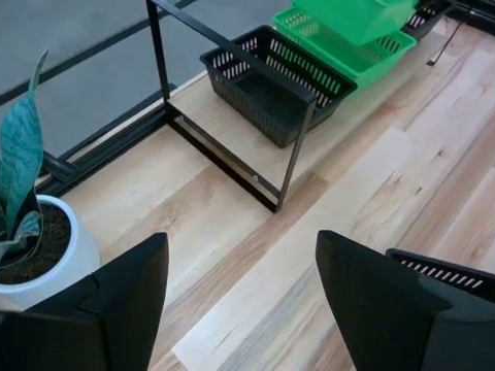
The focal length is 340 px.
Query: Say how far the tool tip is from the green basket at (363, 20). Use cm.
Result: Measured from the fingertips, the green basket at (363, 20) is 35.9 centimetres away.
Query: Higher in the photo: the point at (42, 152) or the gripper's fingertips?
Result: In the photo, the point at (42, 152) appears higher than the gripper's fingertips.
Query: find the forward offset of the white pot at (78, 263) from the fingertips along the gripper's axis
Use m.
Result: The remaining forward travel before the fingers are even with the white pot at (78, 263) is 0.177 metres.
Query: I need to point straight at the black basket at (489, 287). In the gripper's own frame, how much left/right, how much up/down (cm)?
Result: The in-plane displacement from the gripper axis to the black basket at (489, 287) amounts to 25.1 centimetres to the right and 13.8 centimetres down.
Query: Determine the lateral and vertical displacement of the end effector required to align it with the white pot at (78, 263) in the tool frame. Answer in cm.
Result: Aligning the claw with the white pot at (78, 263) in the end effector's frame takes 13.7 centimetres to the left and 11.9 centimetres down.
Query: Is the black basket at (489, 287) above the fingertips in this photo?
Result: No.
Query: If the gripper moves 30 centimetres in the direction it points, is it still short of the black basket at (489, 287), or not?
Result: no
